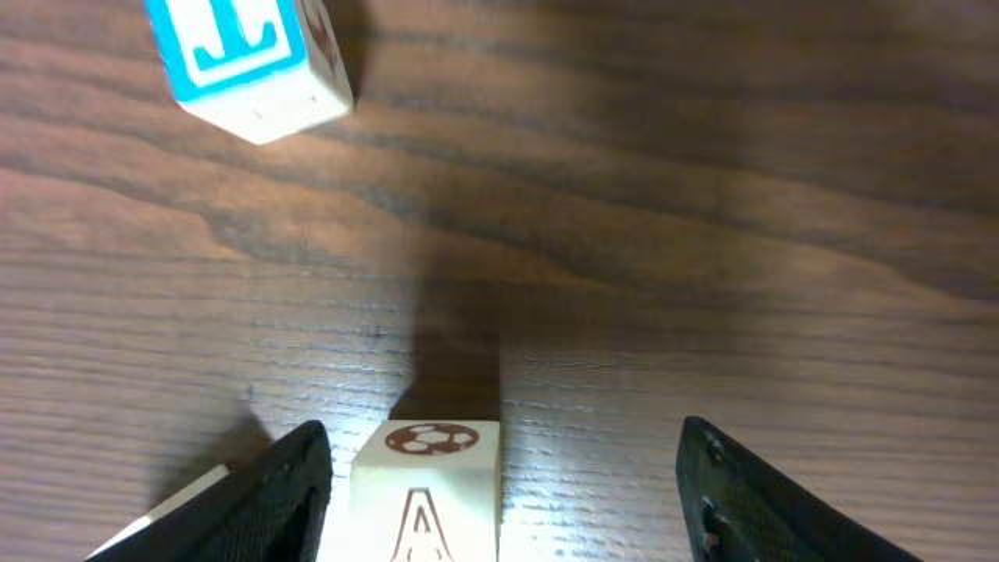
Looking at the gripper, is the block seen at (425, 469) off to its left or its right? -> left
